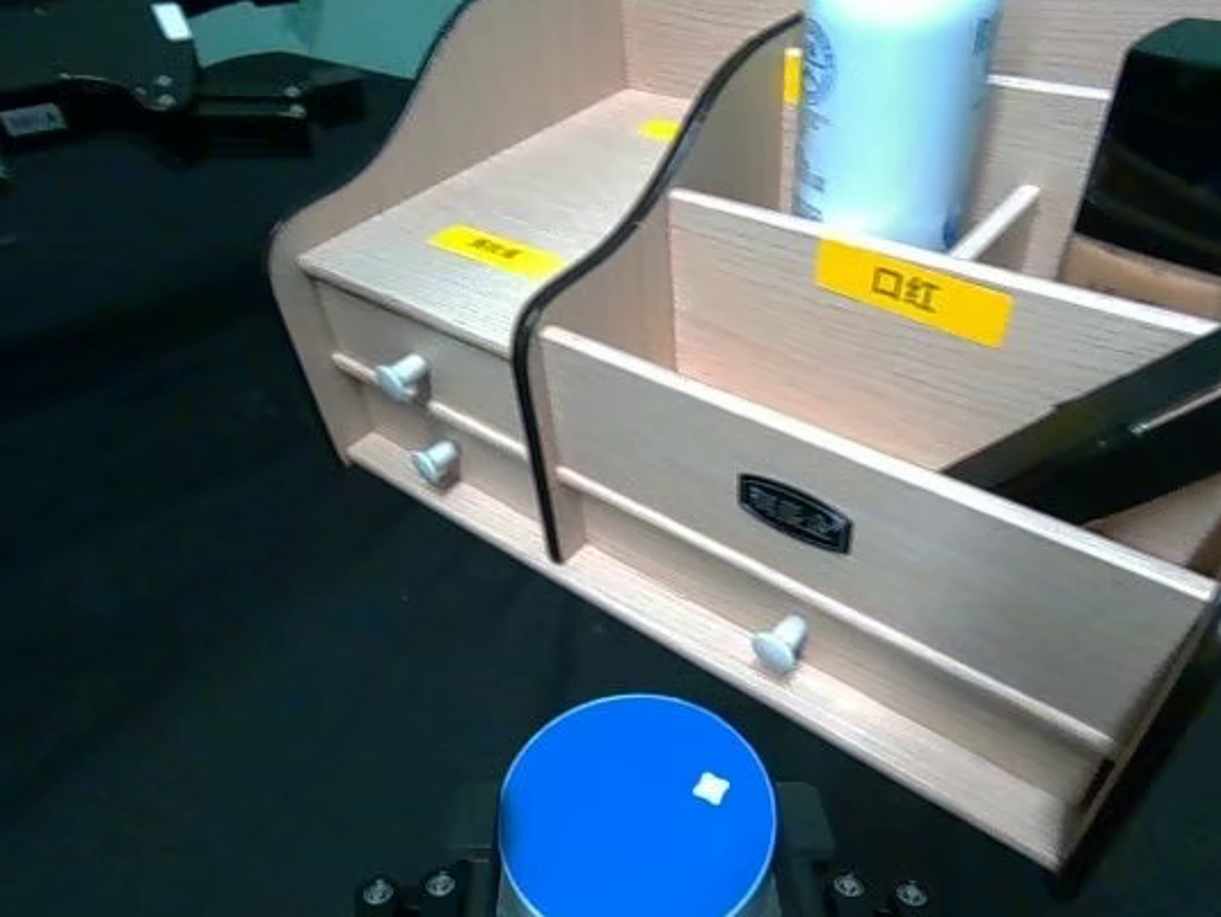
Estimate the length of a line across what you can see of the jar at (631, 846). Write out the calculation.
True span ≈ 4.5 cm
Edge pixels: (499, 846), (771, 846)
Span in pixels = 771 - 499 = 272 px
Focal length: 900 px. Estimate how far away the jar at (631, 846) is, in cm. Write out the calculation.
Depth = focal length × true span / span in pixels = 900 × 4.5 / 272 = 14.9 cm
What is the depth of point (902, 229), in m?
0.226
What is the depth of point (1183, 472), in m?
0.172
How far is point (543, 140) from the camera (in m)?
0.346
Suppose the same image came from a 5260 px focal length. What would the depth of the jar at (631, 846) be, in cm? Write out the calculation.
Depth = focal length × true span / span in pixels = 5260 × 4.5 / 272 = 87.0 cm
